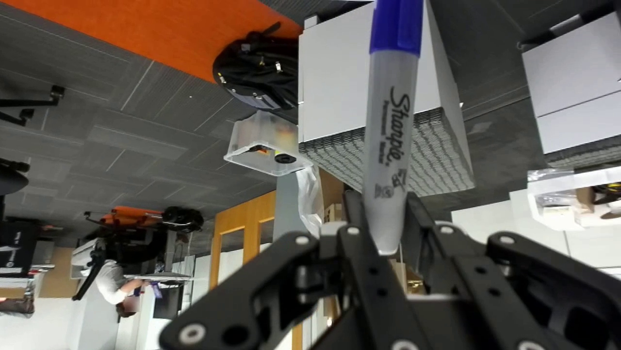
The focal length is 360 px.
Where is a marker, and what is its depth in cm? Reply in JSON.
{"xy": [398, 15], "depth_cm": 13.3}
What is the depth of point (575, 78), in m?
1.296
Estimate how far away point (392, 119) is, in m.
0.137
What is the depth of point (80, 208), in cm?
429.0
